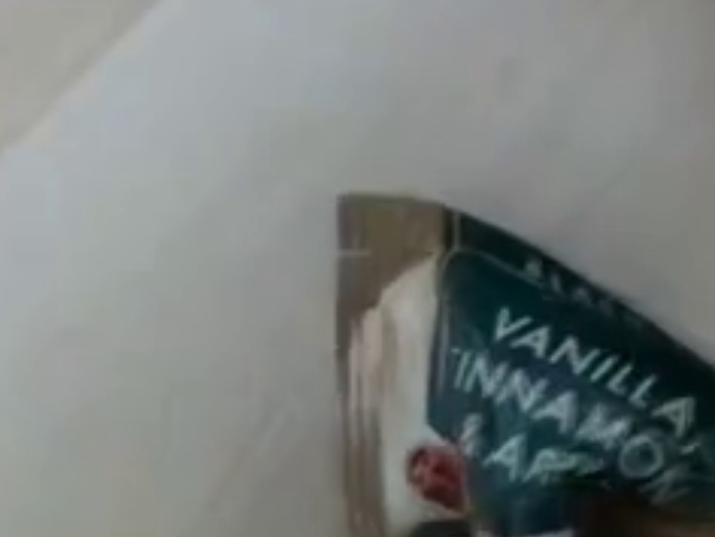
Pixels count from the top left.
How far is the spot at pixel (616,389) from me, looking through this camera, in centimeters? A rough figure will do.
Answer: 8 cm
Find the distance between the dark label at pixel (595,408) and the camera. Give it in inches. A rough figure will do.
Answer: 3 in
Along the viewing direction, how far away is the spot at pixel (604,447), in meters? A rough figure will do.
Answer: 0.08 m
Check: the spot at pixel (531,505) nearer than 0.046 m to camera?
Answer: nope
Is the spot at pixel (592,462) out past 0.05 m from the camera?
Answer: yep
